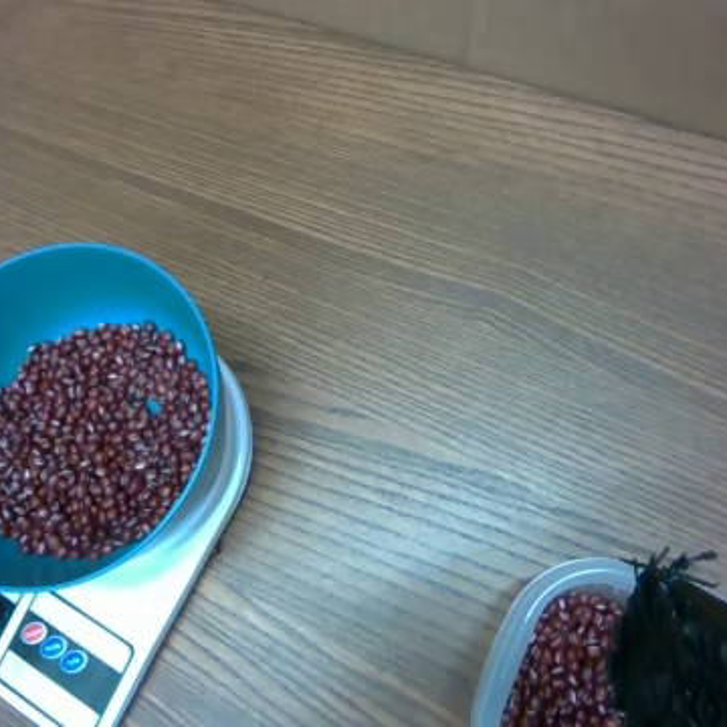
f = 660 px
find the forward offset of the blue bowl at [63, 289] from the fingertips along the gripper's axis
The forward distance from the fingertips along the approach axis to the blue bowl at [63, 289] is 26.6 cm.
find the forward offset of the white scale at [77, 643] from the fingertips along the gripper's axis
The forward distance from the fingertips along the approach axis to the white scale at [77, 643] is 18.2 cm.
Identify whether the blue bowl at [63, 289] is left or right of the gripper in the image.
To reach the blue bowl at [63, 289], the hand has to go left.
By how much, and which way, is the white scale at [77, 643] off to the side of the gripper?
The left/right displacement of the white scale at [77, 643] relative to the tool tip is 12.6 cm left.
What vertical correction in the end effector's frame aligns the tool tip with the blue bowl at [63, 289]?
The up/down offset of the blue bowl at [63, 289] from the tool axis, in gripper coordinates, is 4.1 cm down.
